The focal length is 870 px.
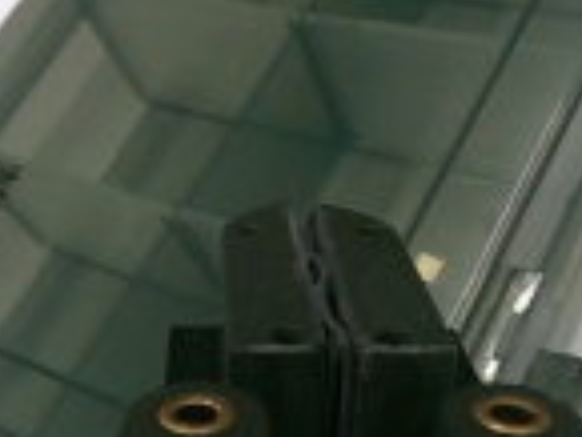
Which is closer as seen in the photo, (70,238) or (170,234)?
(170,234)

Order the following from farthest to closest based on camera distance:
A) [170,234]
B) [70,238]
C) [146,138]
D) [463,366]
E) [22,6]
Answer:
[146,138], [22,6], [70,238], [170,234], [463,366]

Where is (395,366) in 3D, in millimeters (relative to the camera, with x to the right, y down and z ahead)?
(10, 14, 83)

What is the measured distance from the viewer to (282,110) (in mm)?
177

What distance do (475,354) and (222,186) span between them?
0.215 feet

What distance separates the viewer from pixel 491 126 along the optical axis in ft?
0.572

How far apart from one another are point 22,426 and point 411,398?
0.086 m

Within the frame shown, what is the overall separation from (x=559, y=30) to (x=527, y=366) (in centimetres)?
11.1

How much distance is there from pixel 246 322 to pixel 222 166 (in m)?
0.080

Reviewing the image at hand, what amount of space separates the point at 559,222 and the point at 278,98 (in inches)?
2.60

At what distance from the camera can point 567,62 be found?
149 mm

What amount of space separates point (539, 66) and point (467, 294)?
48mm

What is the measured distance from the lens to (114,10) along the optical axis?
0.673 feet

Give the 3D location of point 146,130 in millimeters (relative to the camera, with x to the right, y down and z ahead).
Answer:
(-38, -23, 231)

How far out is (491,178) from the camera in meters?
0.185

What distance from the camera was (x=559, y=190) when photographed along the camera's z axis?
131 mm

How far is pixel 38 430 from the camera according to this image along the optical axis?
0.144 metres

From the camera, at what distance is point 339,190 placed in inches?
7.78

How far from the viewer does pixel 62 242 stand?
0.186m

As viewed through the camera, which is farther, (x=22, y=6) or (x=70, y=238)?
(x=22, y=6)

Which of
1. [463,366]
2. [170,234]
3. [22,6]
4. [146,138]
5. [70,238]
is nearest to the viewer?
[463,366]

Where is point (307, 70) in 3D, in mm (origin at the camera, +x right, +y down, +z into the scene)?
(3, -29, 179)
